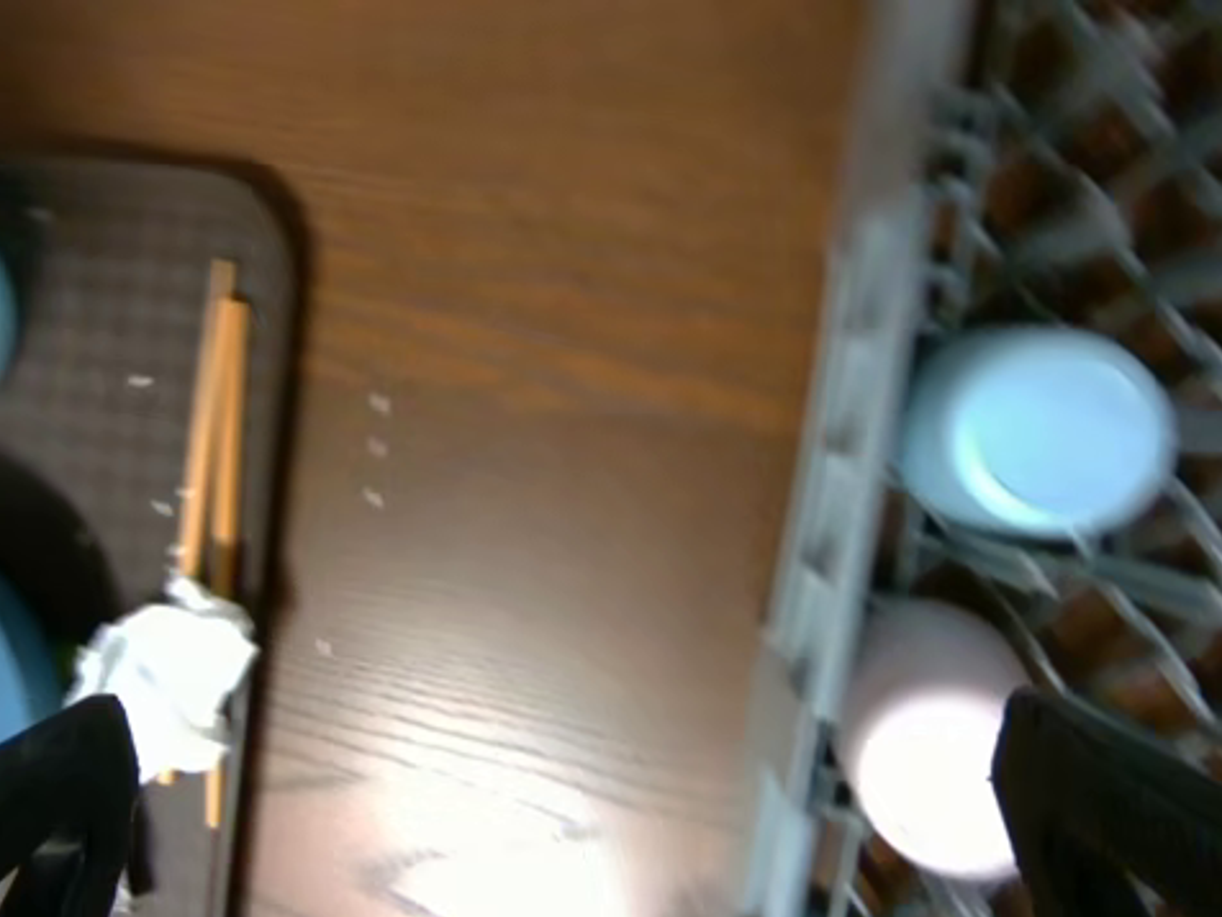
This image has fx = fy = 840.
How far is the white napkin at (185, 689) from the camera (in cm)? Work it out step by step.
Physical span: about 6.9 cm
Endpoints: (122, 619), (227, 735)
Apparent span = sqrt((227 - 122)^2 + (735 - 619)^2) = 156 px
Depth = focal length * physical span / apparent span = 840 * 6.9 / 156 = 37.2 cm
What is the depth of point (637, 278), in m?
0.350
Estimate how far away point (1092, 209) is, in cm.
31.2
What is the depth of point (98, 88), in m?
0.382
